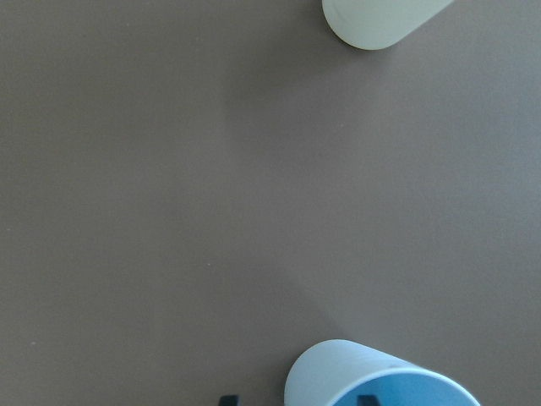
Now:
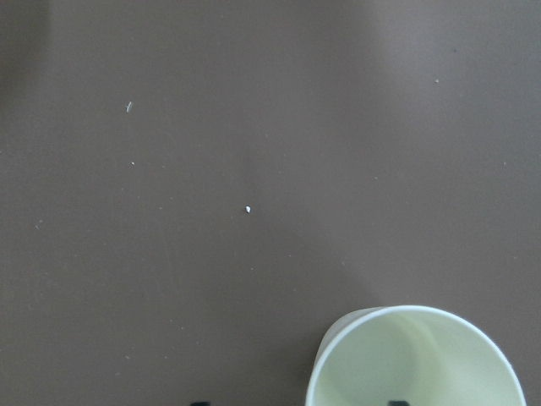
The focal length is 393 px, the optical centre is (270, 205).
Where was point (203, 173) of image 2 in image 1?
out of view
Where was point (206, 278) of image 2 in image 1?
out of view
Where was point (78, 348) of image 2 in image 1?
out of view
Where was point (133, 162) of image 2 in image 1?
out of view
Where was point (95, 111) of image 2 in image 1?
out of view
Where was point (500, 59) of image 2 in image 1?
out of view
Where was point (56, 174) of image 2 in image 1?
out of view
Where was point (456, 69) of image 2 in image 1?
out of view
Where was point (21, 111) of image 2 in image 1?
out of view
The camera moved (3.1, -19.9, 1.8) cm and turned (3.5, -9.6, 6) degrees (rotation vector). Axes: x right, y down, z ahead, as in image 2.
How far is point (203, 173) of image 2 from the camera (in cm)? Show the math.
Same point in image 1: out of view, so can't triangulate
Estimated depth ≈ 23.8 cm
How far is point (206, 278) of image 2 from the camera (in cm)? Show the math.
Same point in image 1: out of view, so can't triangulate
Estimated depth ≈ 22.8 cm
